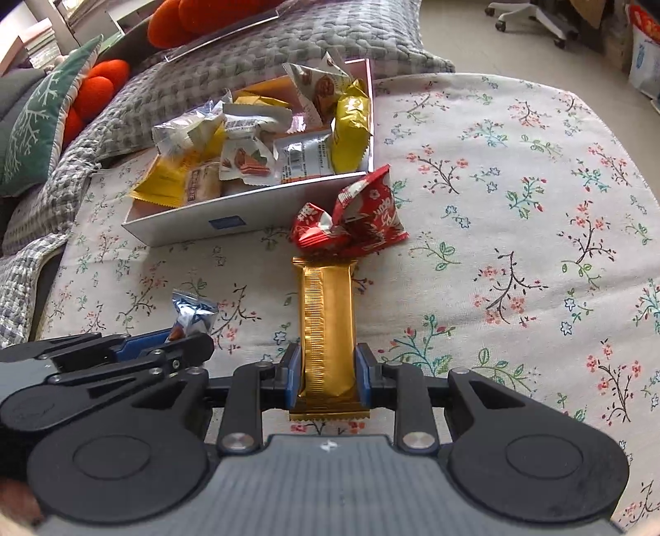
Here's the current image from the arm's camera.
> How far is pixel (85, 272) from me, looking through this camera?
approximately 328 millimeters
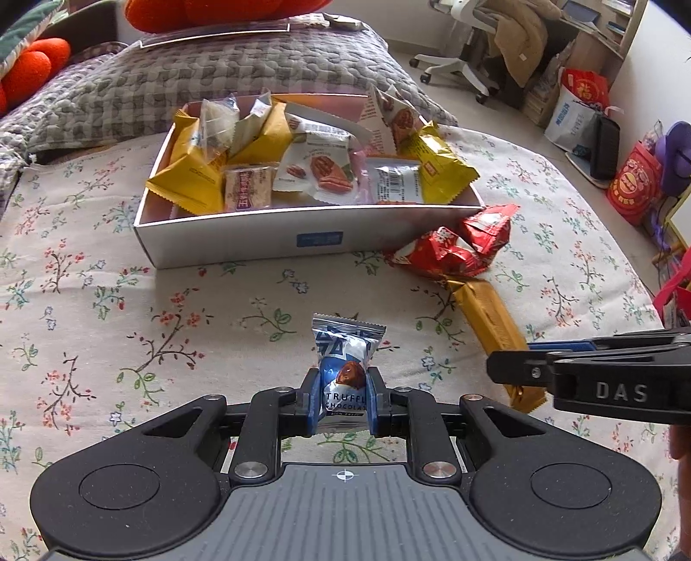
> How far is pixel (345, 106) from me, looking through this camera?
approximately 323 millimeters
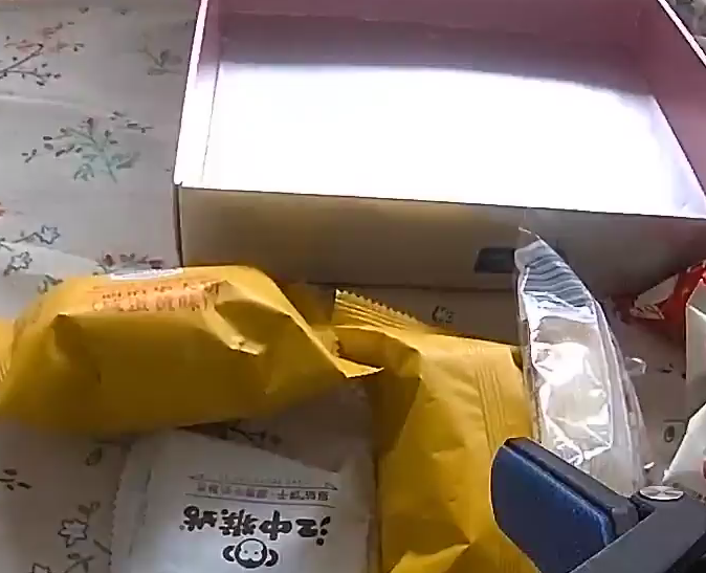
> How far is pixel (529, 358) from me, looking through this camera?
approximately 238 millimeters
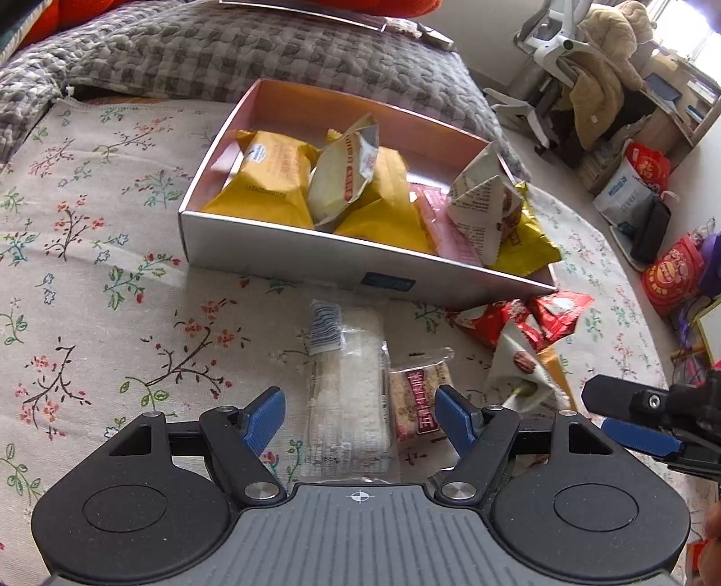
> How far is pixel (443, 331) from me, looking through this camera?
approximately 226 millimeters
